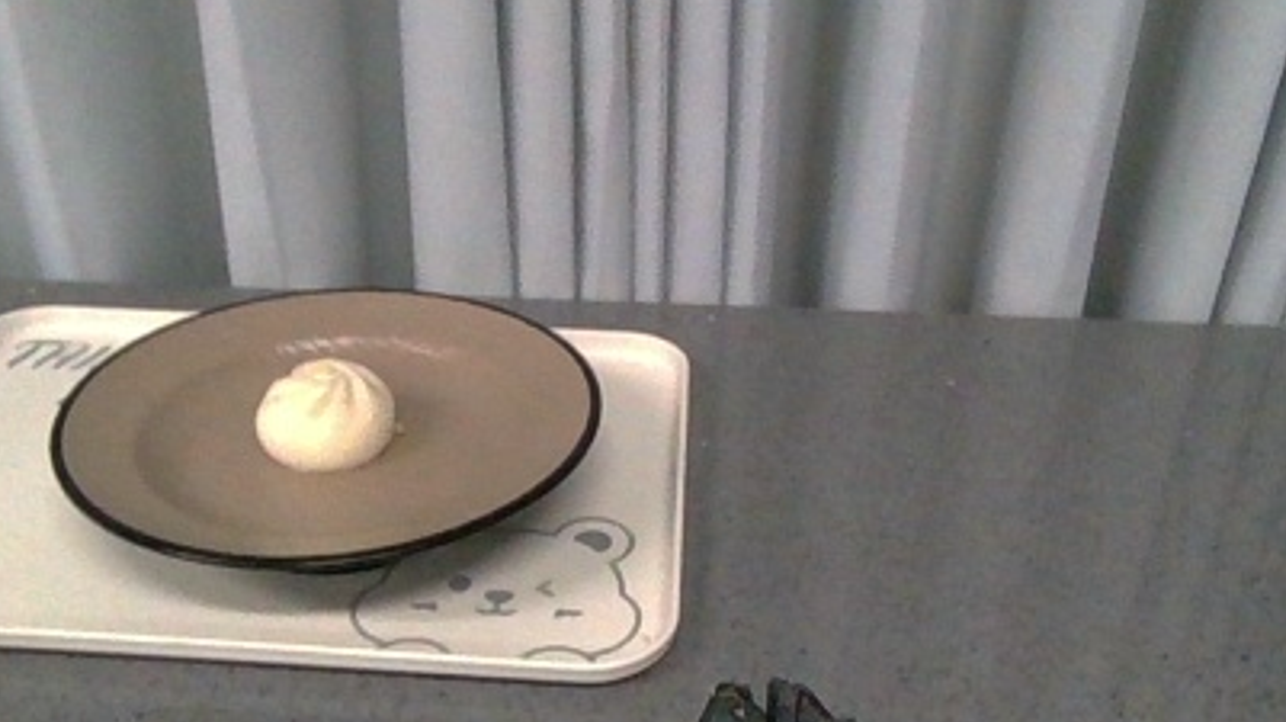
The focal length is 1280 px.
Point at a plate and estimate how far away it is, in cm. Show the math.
Location: (158, 457)
Edges: (52, 429), (594, 429)
Size in the image = 594 − 52 = 542 px
Physical size ≈ 22.0 cm
Distance = focal length × physical size / size in the image = 1280 × 22.0 / 542 = 52.0 cm
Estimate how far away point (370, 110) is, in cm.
71.3
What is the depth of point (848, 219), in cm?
71.6
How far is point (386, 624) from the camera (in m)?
0.479
